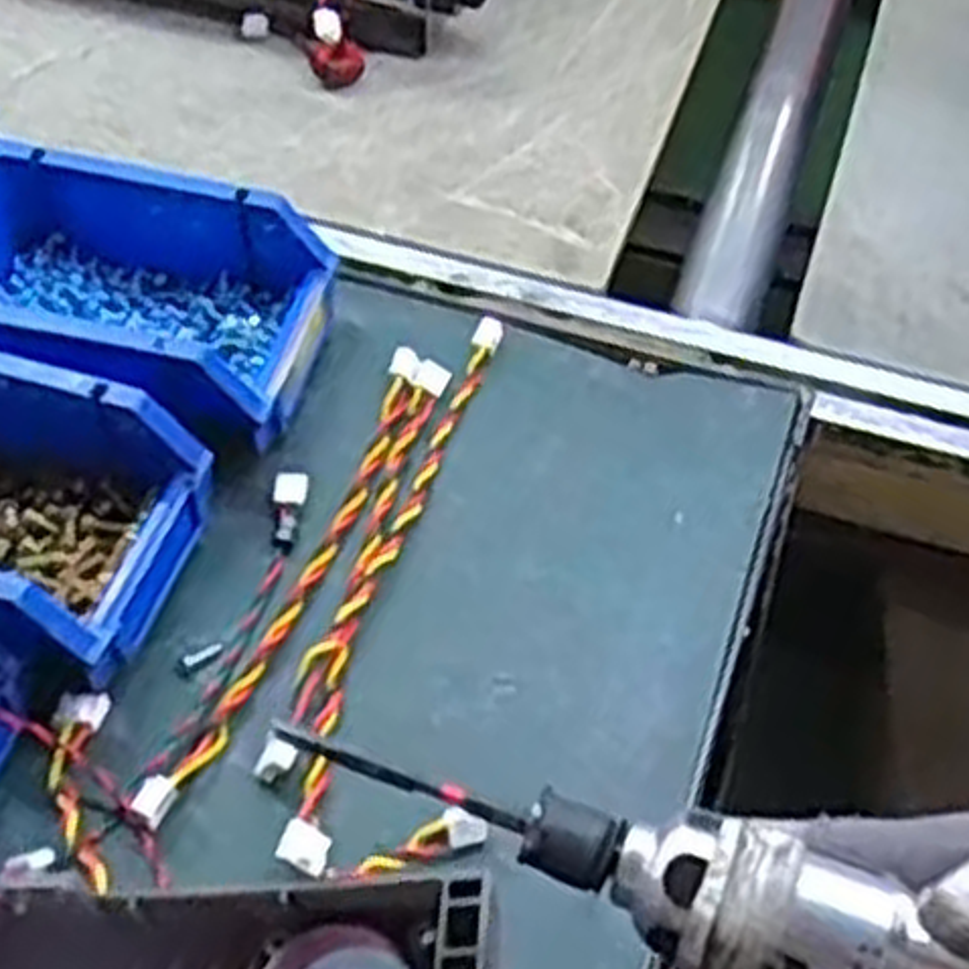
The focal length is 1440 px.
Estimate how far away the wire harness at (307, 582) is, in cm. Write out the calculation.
Edge pixels: (422, 362), (145, 830)
True size: about 22.7 cm
Apparent size = sqrt((422 - 145)^2 + (830 - 362)^2) = 544 px
Distance from the camera = focal length * true size / apparent size = 1440 * 22.7 / 544 = 60.1 cm
